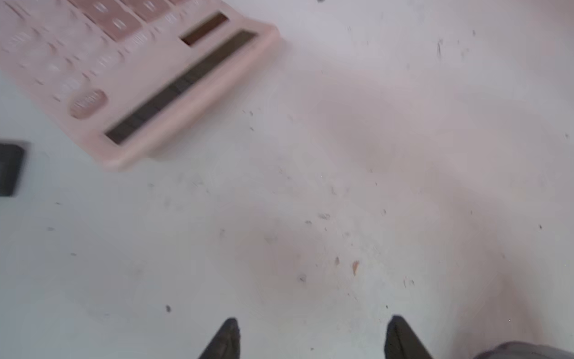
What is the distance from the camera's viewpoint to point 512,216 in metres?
0.225

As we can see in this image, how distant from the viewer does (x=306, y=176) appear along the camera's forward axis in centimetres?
20.3

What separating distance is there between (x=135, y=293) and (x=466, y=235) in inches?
8.38

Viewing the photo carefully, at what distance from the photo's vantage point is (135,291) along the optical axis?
0.168 m

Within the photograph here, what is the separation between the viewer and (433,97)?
244mm

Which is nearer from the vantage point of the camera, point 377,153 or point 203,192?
point 203,192

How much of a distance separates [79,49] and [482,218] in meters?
0.282

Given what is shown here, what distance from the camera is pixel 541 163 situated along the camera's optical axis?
24.6 cm

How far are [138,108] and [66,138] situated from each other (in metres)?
0.051

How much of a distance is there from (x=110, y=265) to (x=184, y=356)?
0.058m

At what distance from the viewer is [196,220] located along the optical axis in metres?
0.183

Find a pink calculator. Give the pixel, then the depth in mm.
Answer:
(121,47), 181 mm

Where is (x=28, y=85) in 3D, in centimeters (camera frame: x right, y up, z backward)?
(-13.4, 4.7, -16.8)

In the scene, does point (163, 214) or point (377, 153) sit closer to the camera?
point (163, 214)

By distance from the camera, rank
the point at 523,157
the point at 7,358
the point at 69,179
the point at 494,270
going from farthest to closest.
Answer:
the point at 523,157 → the point at 494,270 → the point at 69,179 → the point at 7,358

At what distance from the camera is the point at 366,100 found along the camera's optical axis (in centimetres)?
23.1

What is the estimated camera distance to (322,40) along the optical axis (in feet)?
0.786

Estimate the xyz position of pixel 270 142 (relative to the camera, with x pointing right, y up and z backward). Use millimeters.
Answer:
(-10, 24, -206)
